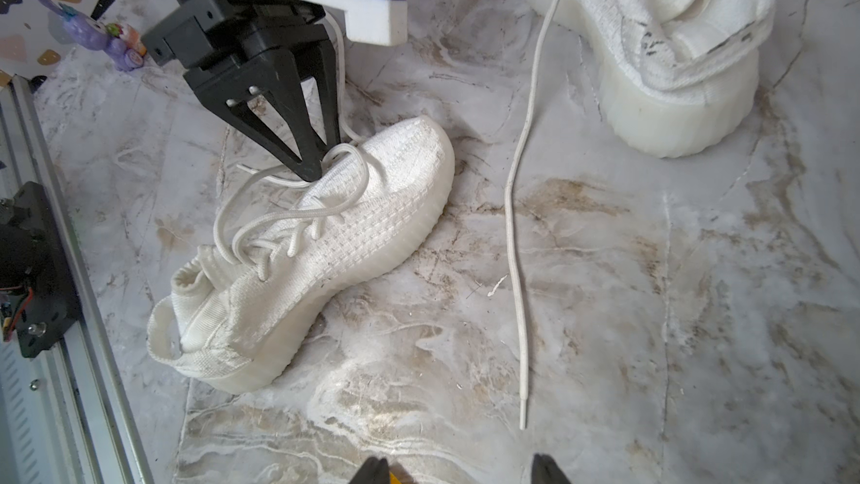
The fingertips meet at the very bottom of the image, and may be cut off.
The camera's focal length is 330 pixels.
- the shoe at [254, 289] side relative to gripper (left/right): left
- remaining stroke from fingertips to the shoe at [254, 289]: 11.4 cm
